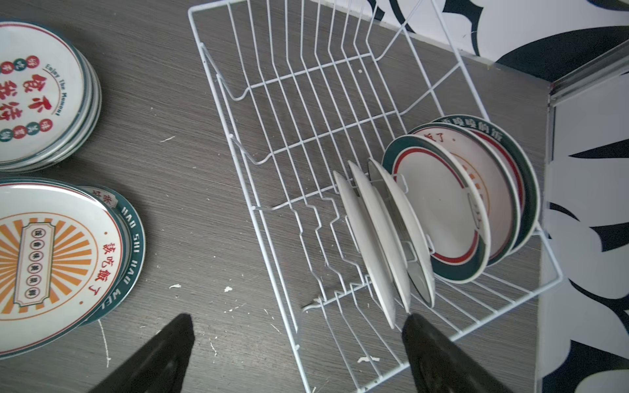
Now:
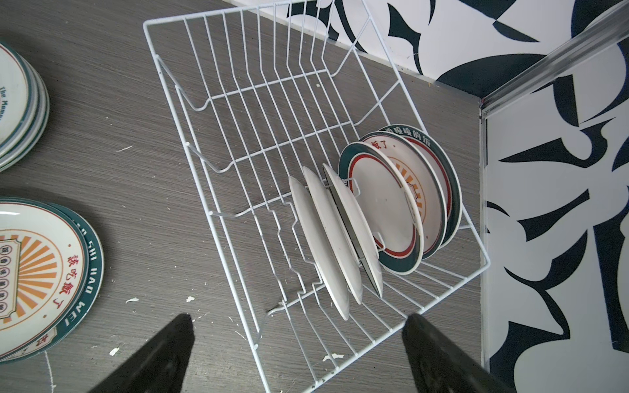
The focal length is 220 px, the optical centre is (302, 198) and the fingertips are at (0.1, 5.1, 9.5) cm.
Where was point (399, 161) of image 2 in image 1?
[458, 157]
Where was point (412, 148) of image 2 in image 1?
[478, 142]
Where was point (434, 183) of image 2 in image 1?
[505, 182]
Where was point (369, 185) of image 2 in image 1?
[418, 182]
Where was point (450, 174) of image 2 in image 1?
[526, 172]
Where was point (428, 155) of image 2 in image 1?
[497, 150]
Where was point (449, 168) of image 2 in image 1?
[525, 165]
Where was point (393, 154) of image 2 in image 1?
[452, 148]
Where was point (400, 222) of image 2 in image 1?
[455, 225]
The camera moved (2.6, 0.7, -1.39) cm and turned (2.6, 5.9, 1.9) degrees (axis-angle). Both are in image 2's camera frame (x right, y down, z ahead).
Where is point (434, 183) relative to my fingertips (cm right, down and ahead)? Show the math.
Same point in image 1: (505, 182)
Lens distortion: small
With the camera's turn undone = (505, 182) rotated by (-2.6, -5.9, -1.9) degrees = (466, 187)
Parallax in x = 466 − 434 = 32 px
Pixels from centre = 466 − 302 = 164 px
Depth = (focal length × move right − pixels from centre × move ahead) ÷ parallax = (220 × 2.6 − 164 × (-1.39)) ÷ 32 = (572 − (-227.96)) ÷ 32 = 799.96 ÷ 32 = 25.0 cm
Right of the camera = (x − centre x) × depth ÷ focal length = (434 − 302) × 25.0 ÷ 220 = 15.0 cm
Down from the camera = (y − centre y) × depth ÷ focal length = (183 − 198) × 25.0 ÷ 220 = -1.7 cm
Offset = (right, down, depth) − fingertips = (15.0, -1.7, 25.0) − (0.1, 5.1, 9.5) = (14.9, -6.8, 15.5) cm
Would the fingertips close on that exact spot? no
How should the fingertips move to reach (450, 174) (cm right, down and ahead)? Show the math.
Same point in image 1: (526, 172)
Lens distortion: small
With the camera's turn undone = (526, 172) rotated by (-2.6, -5.9, -1.9) degrees = (483, 178)
Parallax in x = 483 − 450 = 33 px
Pixels from centre = 483 − 302 = 181 px
Depth = (focal length × move right − pixels from centre × move ahead) ÷ parallax = (220 × 2.6 − 181 × (-1.39)) ÷ 33 = (572 − (-251.59)) ÷ 33 = 823.59 ÷ 33 = 25.0 cm
Right of the camera ≈ 16.9 cm
Down from the camera ≈ -2.6 cm
Offset = (right, down, depth) − fingertips = (16.9, -2.6, 25.0) − (0.1, 5.1, 9.5) = (16.8, -7.7, 15.5) cm
Would the fingertips close on that exact spot? no
